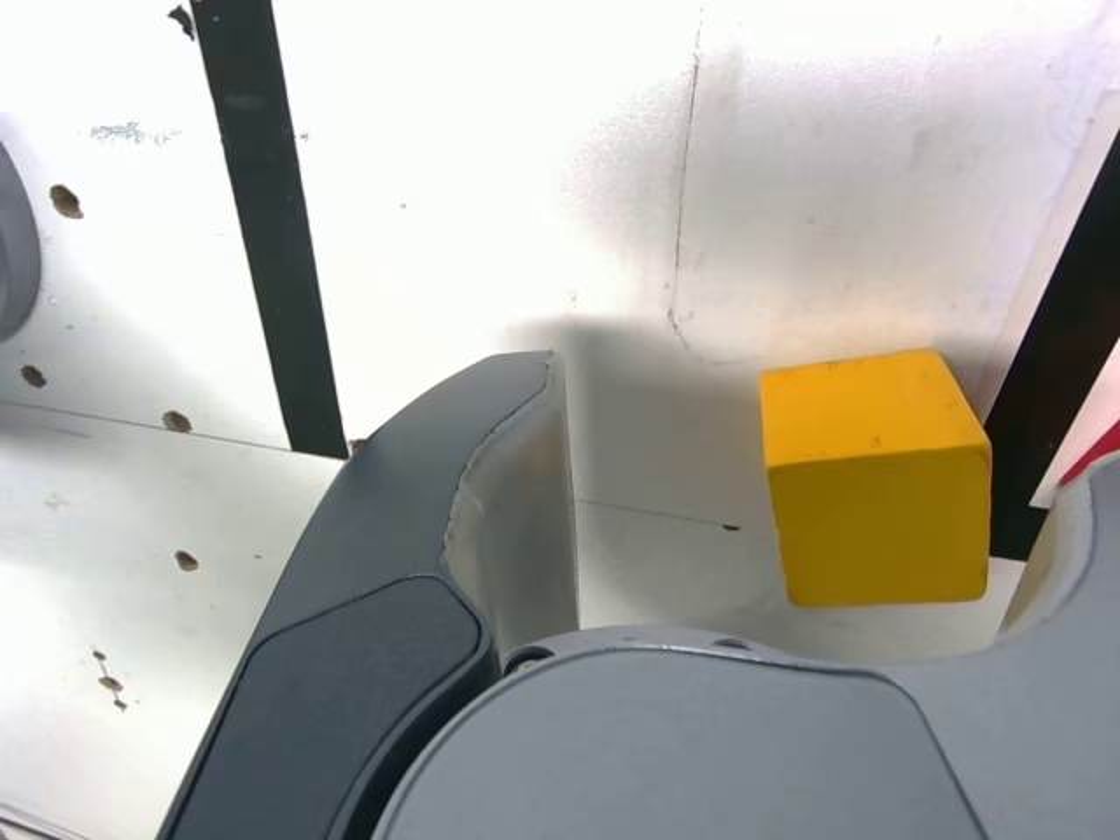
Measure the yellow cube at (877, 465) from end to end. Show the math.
Actual size: about 5.5 cm
Edges: (870, 357), (888, 605)
Size in the image = sqrt((888 - 870)^2 + (605 - 357)^2) = 249 px
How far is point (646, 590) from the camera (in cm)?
21.5
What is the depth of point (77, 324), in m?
0.206
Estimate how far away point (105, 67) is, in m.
0.161
